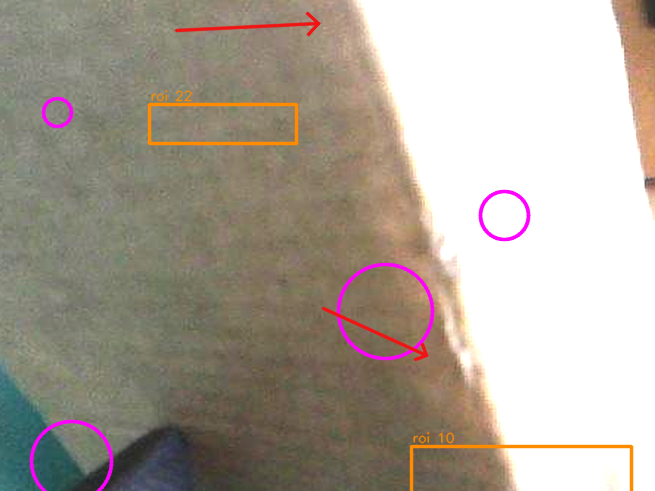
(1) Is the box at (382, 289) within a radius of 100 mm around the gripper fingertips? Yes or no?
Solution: Yes.
